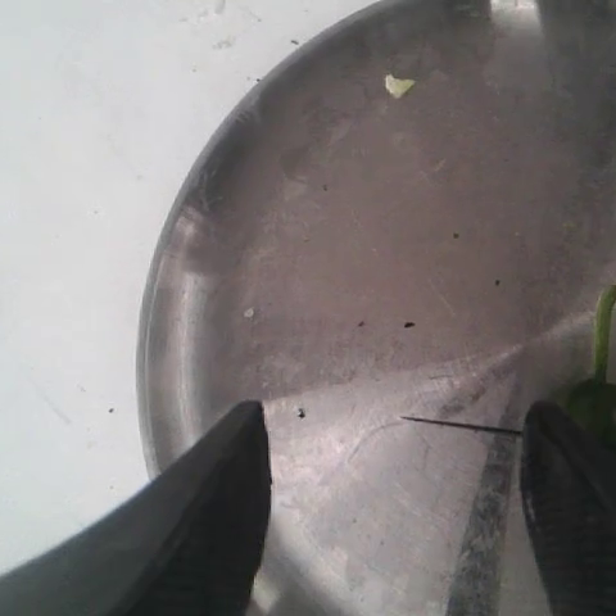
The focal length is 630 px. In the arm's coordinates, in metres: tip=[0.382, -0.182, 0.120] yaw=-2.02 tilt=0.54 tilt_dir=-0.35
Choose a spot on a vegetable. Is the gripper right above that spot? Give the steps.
Vegetable: pixel (602, 407)
Going straight down, the gripper lands at: (409, 426)
Gap right in the picture ≈ 0.058 m
Gap up in the picture ≈ 0.006 m
Picture right, in the arm's axes = (cos(yaw), sin(yaw)) = (cos(-2.02), sin(-2.02)) = (-0.434, -0.901)
Picture up, in the arm's axes = (-sin(yaw), cos(yaw)) = (0.901, -0.434)
Move = gap right × picture right + gap up × picture up = 0.058 × (-0.434, -0.901) + 0.006 × (0.901, -0.434) = (-0.020, -0.055) m
Goal = tip + move = (0.382, -0.182) + (-0.020, -0.055) = (0.362, -0.237) m
Distance to move = √((-0.020)² + (-0.055)²) = 0.059 m
Lined up (within 0.02 m)? 0.059 ≥ 0.02, so no
